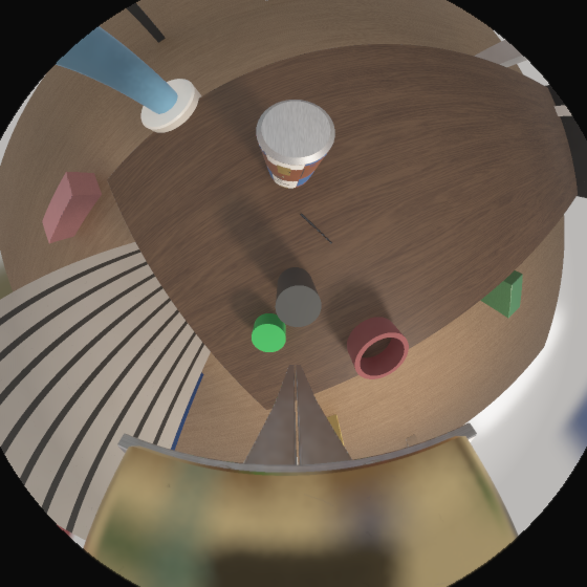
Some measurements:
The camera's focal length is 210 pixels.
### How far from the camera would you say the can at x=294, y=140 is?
10.6 cm

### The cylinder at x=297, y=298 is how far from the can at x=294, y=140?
14.8 cm

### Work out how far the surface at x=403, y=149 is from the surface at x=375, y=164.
5.6 cm

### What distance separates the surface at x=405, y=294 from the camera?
29.8 cm

